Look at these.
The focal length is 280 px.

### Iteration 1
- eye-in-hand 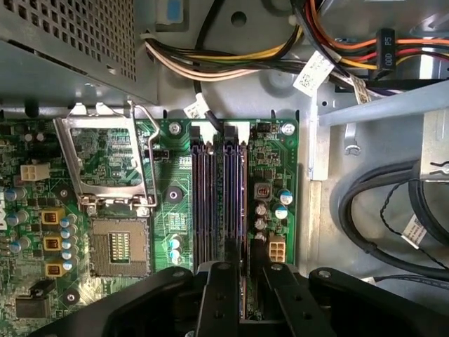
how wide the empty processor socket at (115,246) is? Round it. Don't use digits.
four centimetres
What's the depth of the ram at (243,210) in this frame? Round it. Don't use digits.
seventeen centimetres

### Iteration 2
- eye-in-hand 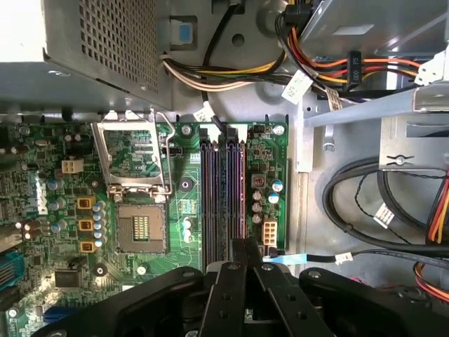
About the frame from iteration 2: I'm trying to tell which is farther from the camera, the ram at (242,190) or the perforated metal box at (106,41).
the ram
